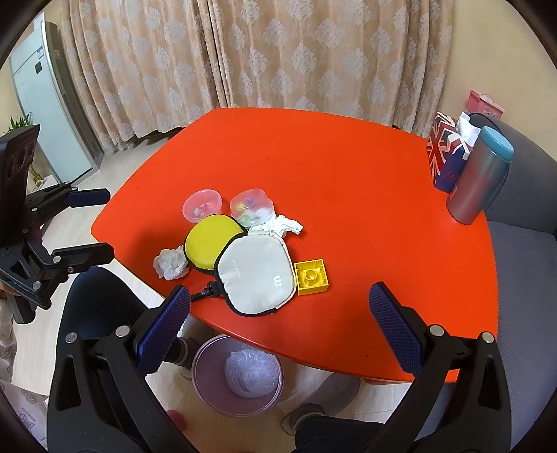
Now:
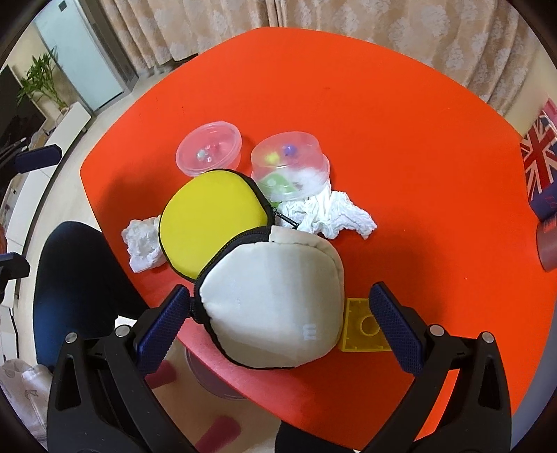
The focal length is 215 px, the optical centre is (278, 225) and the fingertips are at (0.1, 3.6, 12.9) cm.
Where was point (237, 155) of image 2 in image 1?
[220, 210]
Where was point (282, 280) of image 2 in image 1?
[258, 254]
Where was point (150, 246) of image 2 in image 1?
[177, 264]
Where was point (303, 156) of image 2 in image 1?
[257, 202]
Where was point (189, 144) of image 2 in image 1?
[188, 205]
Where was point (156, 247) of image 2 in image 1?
[181, 263]
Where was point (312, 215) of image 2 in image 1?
[267, 229]
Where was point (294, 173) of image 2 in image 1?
[254, 212]
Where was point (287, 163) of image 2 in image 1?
[249, 207]
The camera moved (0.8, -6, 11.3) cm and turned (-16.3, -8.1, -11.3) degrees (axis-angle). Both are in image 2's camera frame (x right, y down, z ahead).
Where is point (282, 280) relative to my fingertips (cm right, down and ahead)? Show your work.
Same point in image 1: (258, 254)
Lens distortion: small
Corrected for the turn = (258, 254) rotated by (16.3, 8.1, 11.3) degrees = (289, 191)
Shift in y = 191 - 280 = -89 px
Pixels from centre = 191 - 225 = -34 px
Depth = (focal length × move down - pixels from centre × move ahead) / shift = (215 × (-6) - (-34) × 11.3) / (-89) = (-1290 - (-384.2)) / (-89) = -905.8 / (-89) = 10.2 cm
Right of the camera = (x - centre x) × depth / focal length = (282 - 278) × 10.2 / 215 = 0.2 cm
Down from the camera = (y - centre y) × depth / focal length = (280 - 225) × 10.2 / 215 = 2.6 cm
From the fingertips = (right, down, depth) - fingertips = (0.2, 2.6, 10.2) - (0.1, 3.6, 12.9) = (0.1, -1.0, -2.7) cm
Between the fingers? maybe
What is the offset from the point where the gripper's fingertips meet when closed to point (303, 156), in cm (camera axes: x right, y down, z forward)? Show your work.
Same point in image 1: (257, 202)
Lens distortion: small
Corrected for the turn = (257, 202) rotated by (16.3, 8.1, 11.3) degrees = (299, 136)
Shift in y = 136 - 156 = -20 px
Pixels from centre = 136 - 225 = -89 px
Depth = (focal length × move down - pixels from centre × move ahead) / shift = (215 × (-6) - (-89) × 11.3) / (-20) = (-1290 - (-1005.7)) / (-20) = -284.3 / (-20) = 14.2 cm
Right of the camera ≈ 1.7 cm
Down from the camera ≈ -4.8 cm
From the fingertips = (right, down, depth) - fingertips = (1.7, -4.8, 14.2) - (0.1, 3.6, 12.9) = (1.6, -8.4, 1.3) cm
Between the fingers? no
